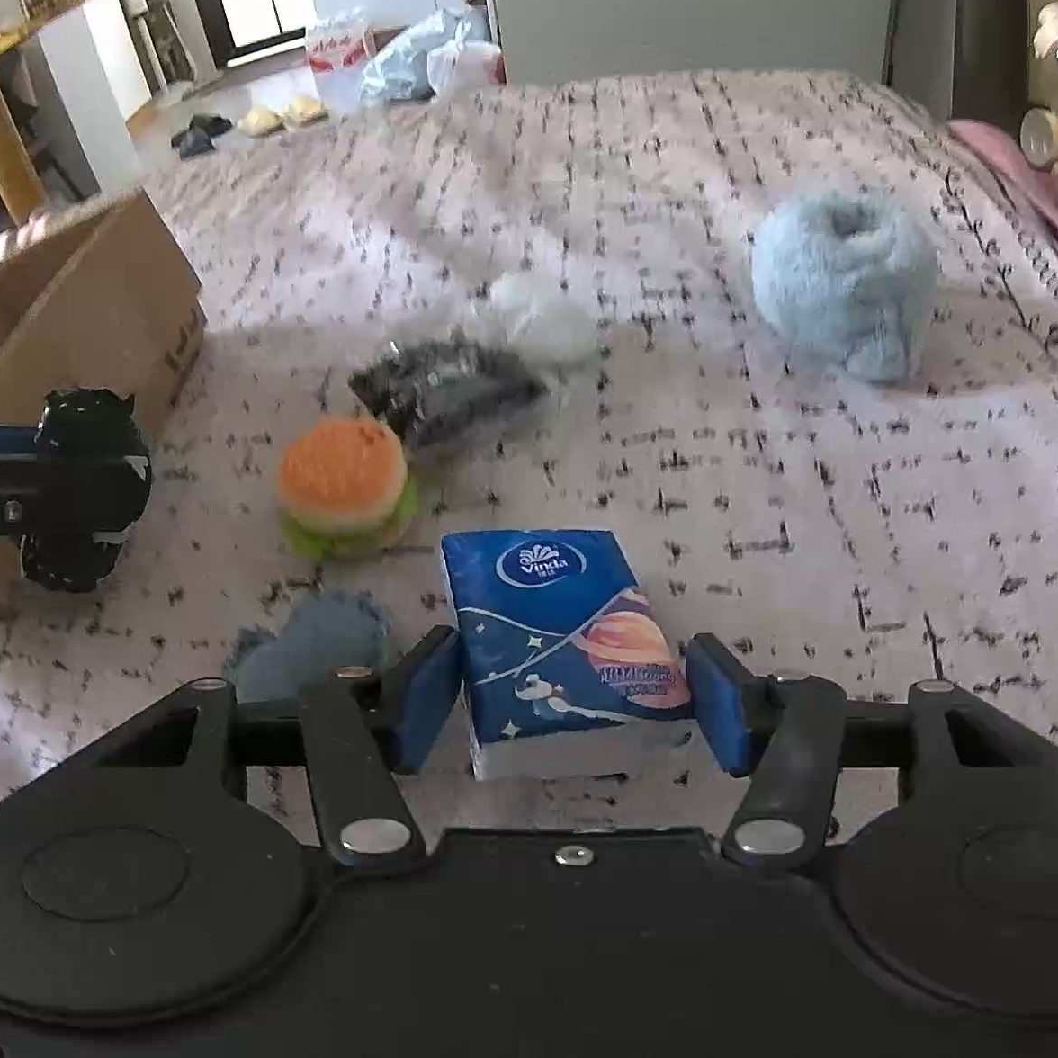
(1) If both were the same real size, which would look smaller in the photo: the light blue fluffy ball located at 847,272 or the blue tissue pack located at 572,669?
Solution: the light blue fluffy ball
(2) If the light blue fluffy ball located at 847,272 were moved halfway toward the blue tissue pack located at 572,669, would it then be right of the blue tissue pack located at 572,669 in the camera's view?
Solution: yes
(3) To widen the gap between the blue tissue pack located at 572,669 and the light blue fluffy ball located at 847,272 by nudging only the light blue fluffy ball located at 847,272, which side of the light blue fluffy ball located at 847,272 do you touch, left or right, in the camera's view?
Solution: left
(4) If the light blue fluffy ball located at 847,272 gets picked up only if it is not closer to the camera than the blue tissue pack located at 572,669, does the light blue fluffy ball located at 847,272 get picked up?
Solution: yes
